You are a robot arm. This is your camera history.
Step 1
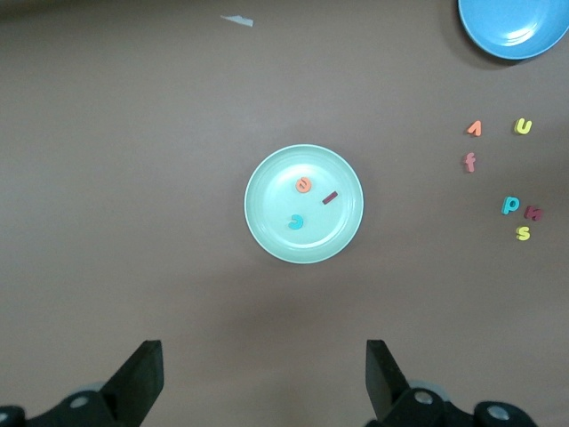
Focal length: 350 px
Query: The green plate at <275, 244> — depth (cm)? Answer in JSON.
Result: {"estimate_cm": 58.8}
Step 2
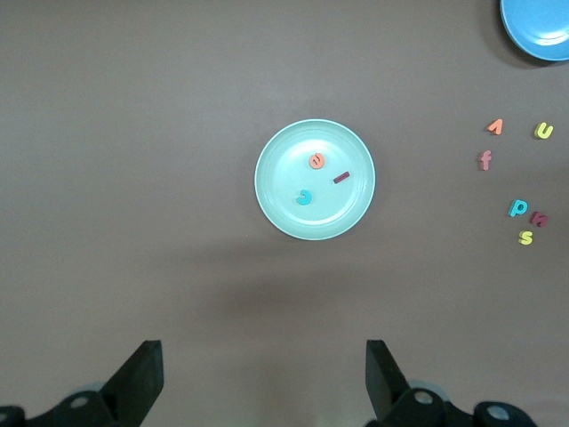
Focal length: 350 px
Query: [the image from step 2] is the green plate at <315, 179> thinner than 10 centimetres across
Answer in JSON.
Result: {"estimate": false}
